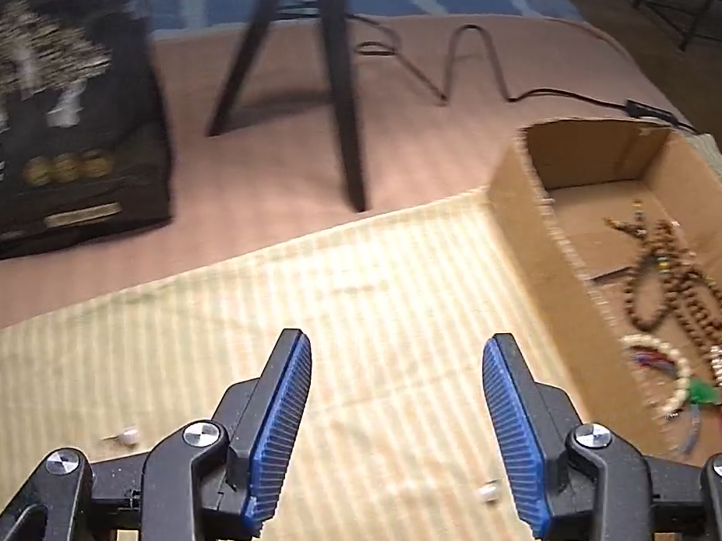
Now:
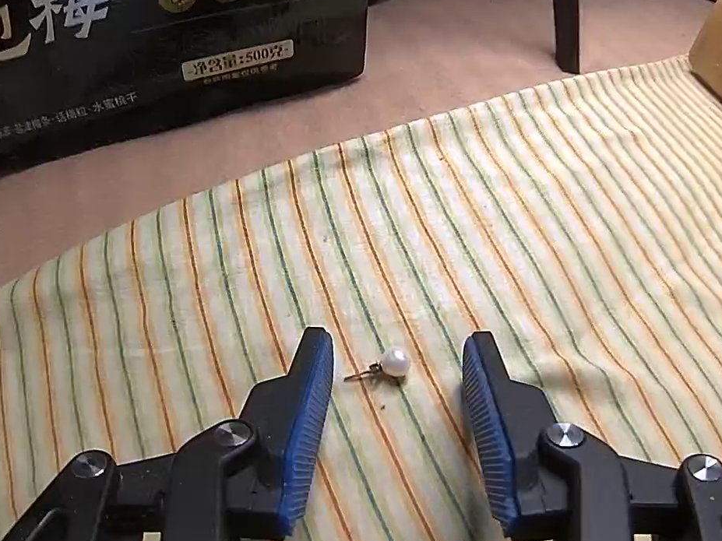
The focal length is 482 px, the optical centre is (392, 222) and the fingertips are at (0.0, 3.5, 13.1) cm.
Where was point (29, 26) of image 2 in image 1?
out of view
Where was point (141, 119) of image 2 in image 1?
[28, 244]
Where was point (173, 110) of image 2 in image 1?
[46, 240]
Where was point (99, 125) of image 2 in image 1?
[3, 246]
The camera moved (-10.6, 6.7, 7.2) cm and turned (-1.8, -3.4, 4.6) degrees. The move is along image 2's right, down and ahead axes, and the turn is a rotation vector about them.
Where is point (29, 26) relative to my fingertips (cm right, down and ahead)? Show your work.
In image 1: out of view, so can't triangulate
Depth by eye: about 14.0 cm
Right of the camera: about -14.6 cm
Down from the camera: about -7.9 cm
Offset = (right, down, depth) - fingertips = (-14.6, -7.9, 14.0) - (0.0, 3.5, 13.1) = (-14.6, -11.4, 0.9) cm
Would closing now pinch that exact spot? no
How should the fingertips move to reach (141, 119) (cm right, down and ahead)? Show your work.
In image 1: (28, 244)
Lens distortion: too large to triangulate
Depth by eye: about 17.7 cm
Right of the camera: about -10.4 cm
Down from the camera: about -4.3 cm
Offset = (right, down, depth) - fingertips = (-10.4, -4.3, 17.7) - (0.0, 3.5, 13.1) = (-10.4, -7.8, 4.6) cm
Would closing now pinch that exact spot? no
